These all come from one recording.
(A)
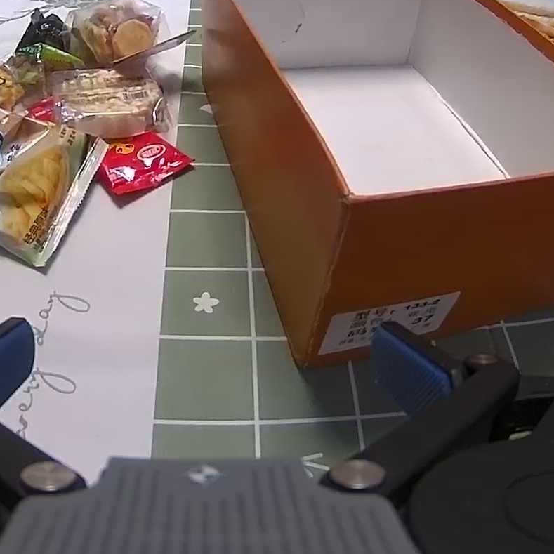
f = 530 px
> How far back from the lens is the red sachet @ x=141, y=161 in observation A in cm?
About 36.0 cm from the camera.
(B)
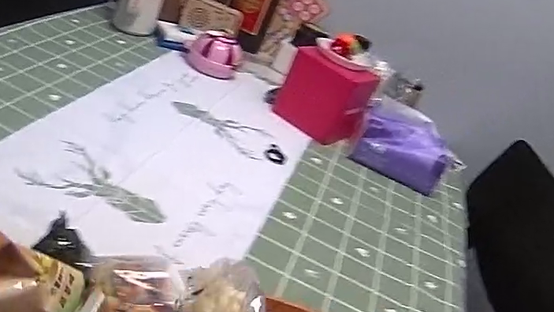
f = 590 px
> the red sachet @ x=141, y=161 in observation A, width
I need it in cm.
Best guess: 6.0 cm.
